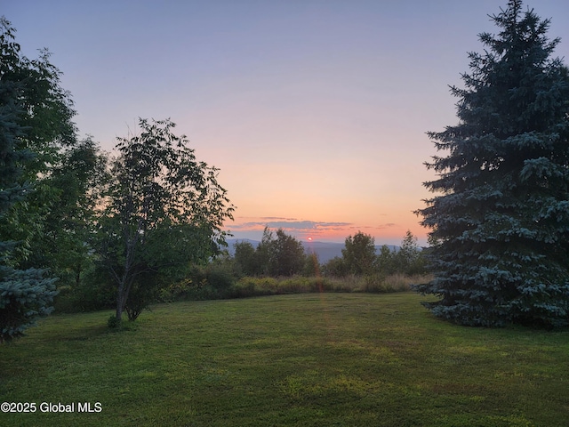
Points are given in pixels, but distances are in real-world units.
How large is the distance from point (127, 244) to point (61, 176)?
1035 centimetres

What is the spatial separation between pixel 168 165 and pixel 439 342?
8.14 metres

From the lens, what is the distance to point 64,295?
656 inches

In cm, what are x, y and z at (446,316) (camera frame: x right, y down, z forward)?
(470, 297, 953)

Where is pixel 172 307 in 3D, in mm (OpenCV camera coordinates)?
(-5050, 4212, 14773)

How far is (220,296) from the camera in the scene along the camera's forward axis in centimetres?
1905

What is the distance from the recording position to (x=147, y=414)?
12.5ft

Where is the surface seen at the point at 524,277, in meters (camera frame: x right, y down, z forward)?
(6.16, 1.63, 8.42)

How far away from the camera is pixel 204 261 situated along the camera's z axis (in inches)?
364

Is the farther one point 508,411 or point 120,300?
point 120,300

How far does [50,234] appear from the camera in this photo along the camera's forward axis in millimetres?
14023

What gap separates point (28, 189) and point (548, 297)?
1091 centimetres

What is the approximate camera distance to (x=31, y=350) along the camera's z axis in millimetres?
7105

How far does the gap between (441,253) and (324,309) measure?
4632 mm

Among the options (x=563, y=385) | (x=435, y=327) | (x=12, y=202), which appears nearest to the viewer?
(x=12, y=202)

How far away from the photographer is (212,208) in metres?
9.44

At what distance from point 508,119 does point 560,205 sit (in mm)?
3021

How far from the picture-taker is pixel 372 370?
5.29 m

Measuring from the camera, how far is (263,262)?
106 ft

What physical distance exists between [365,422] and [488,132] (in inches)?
379

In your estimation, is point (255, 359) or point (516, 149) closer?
point (255, 359)

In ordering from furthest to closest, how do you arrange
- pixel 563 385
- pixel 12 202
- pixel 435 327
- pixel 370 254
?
pixel 370 254, pixel 435 327, pixel 563 385, pixel 12 202

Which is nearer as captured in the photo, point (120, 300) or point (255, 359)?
point (255, 359)
